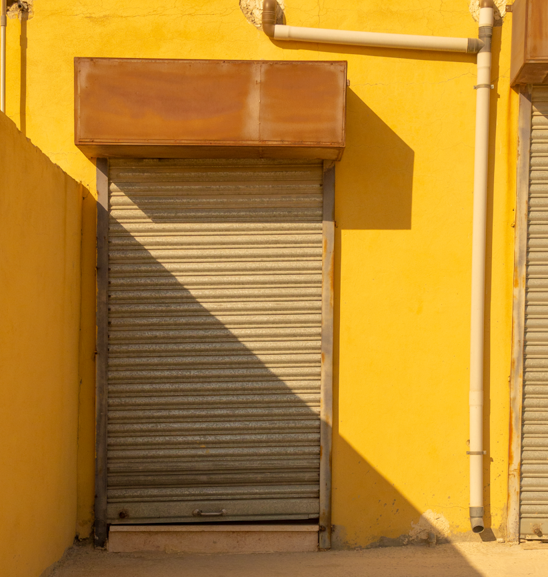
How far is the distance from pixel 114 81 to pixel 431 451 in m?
3.84

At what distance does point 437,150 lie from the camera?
5.15 metres

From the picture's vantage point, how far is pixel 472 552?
16.1ft

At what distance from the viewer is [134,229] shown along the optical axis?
16.9 feet

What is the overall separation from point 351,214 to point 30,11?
313 cm

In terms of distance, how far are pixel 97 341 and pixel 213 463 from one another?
1385 mm

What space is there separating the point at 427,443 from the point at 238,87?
322cm

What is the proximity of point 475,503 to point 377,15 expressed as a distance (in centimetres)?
408

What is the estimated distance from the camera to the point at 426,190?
5.14 metres

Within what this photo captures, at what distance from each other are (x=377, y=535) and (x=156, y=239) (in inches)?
120

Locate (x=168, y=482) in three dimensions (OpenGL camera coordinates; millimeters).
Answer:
(-866, -1593, -5112)

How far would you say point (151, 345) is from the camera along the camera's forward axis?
203 inches

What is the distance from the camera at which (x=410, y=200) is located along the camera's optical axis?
514 cm

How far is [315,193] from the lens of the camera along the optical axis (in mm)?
5135

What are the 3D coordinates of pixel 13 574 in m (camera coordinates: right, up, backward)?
(-1.60, -1.76, -3.87)

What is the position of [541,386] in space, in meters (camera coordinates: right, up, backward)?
(2.19, -0.81, -5.03)

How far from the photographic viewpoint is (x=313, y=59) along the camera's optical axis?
16.9 feet

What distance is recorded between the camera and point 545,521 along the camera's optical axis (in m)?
5.00
